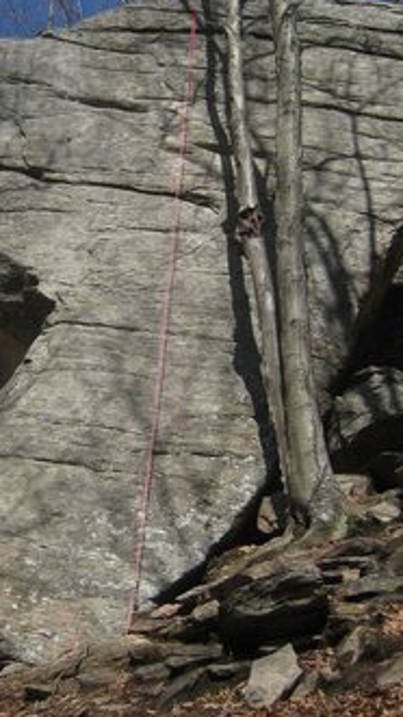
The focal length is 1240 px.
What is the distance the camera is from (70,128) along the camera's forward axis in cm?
958

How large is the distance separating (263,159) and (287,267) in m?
1.73

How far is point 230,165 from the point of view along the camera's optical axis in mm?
9485

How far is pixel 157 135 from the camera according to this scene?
9608mm

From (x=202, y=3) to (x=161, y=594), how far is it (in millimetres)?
5192

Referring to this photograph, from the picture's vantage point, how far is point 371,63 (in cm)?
985

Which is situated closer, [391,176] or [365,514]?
[365,514]

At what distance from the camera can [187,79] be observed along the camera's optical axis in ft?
32.3

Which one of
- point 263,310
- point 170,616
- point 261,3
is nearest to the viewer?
point 170,616

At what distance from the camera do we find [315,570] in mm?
5824

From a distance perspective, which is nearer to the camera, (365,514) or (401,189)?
(365,514)

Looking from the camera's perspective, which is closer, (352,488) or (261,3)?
(352,488)

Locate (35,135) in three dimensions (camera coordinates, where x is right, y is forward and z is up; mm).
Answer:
(-1287, 9545, 1734)

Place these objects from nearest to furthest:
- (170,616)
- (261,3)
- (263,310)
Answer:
(170,616), (263,310), (261,3)

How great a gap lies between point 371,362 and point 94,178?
8.79ft

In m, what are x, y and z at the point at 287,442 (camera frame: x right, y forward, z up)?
(0.54, 7.79, -0.53)

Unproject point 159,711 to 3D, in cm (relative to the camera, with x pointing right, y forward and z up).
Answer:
(-18, 539, -154)

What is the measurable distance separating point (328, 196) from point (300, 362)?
1.97 m

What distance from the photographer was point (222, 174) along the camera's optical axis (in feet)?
31.0

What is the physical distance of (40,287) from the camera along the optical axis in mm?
8874

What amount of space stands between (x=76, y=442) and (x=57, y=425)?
0.19 m

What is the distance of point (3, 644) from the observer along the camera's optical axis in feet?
23.1

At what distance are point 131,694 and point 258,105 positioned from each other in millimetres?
5475
